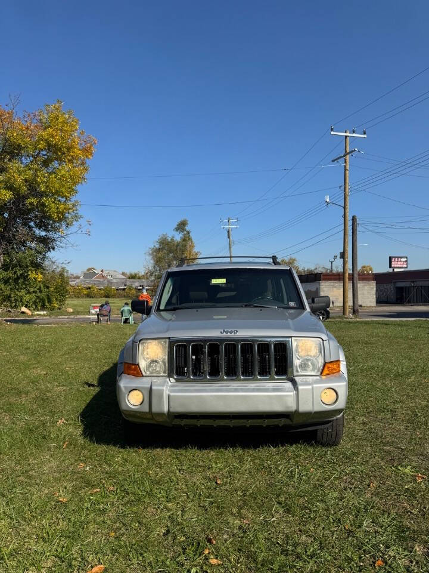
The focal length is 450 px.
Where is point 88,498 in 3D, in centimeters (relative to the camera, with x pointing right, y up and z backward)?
(-87, -147, -311)

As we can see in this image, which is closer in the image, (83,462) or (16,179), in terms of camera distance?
(83,462)

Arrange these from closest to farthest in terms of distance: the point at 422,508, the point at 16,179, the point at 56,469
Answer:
the point at 422,508 < the point at 56,469 < the point at 16,179

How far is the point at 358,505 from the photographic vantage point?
9.78ft

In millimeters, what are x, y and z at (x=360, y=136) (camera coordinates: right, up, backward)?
(9227, 9491, -28391)

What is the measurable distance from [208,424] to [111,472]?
0.86 meters

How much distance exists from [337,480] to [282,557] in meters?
1.09

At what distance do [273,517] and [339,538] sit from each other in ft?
1.38

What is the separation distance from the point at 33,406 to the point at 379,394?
14.8 feet

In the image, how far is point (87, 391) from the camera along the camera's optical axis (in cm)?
628

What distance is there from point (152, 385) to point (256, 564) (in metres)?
1.56

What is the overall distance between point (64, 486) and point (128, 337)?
9556 millimetres

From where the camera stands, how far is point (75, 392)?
620 centimetres

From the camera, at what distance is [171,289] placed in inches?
203

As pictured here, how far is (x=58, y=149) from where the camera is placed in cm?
1727

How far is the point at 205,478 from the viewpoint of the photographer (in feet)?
11.2

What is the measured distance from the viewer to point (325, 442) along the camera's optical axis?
13.3 ft

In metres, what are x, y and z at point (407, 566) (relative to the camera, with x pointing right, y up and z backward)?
(1.01, -1.47, -2.35)

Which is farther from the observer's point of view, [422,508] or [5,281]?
[5,281]

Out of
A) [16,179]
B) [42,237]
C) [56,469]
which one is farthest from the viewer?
[42,237]

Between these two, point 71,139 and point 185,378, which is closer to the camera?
point 185,378

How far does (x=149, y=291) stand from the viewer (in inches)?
2739

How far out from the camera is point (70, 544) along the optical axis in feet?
8.33
